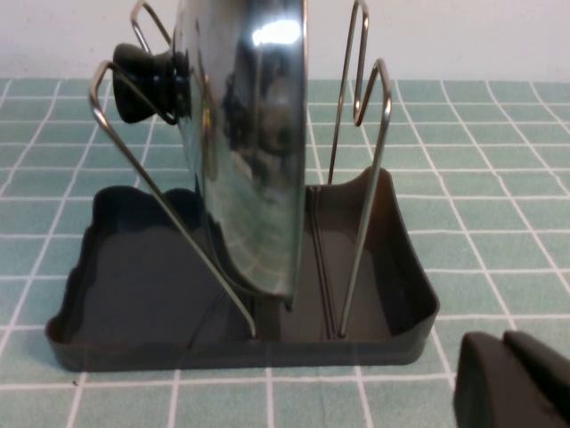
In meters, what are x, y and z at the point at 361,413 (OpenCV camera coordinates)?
(0.050, 0.121, 0.350)

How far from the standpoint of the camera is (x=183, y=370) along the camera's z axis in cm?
36.3

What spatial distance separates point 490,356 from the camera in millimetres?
102

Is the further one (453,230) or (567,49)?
(567,49)

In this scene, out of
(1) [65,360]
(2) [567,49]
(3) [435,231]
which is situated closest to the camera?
(1) [65,360]

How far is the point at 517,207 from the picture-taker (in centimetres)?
52.5

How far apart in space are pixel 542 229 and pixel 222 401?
1.106 ft

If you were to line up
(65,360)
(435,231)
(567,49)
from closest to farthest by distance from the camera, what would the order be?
(65,360)
(435,231)
(567,49)

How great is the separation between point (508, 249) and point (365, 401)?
21.3 centimetres

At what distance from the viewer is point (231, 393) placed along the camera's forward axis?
35.4cm

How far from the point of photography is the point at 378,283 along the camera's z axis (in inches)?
16.86

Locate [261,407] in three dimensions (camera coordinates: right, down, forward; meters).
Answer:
(-0.014, 0.117, 0.348)

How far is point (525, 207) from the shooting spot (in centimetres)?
52.6

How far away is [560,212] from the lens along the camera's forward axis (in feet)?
1.720

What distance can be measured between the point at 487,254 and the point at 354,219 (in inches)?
4.68

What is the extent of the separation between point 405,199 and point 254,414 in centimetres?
26.5

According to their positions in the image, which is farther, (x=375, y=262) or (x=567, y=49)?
(x=567, y=49)

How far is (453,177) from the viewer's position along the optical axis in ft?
1.813

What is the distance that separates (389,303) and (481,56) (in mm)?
433

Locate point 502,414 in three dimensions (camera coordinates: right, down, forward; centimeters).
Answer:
(3.3, 2.9, 8.3)

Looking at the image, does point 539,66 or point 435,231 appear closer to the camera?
point 435,231

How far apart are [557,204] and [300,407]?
0.345m

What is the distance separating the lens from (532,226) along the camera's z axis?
0.505 metres
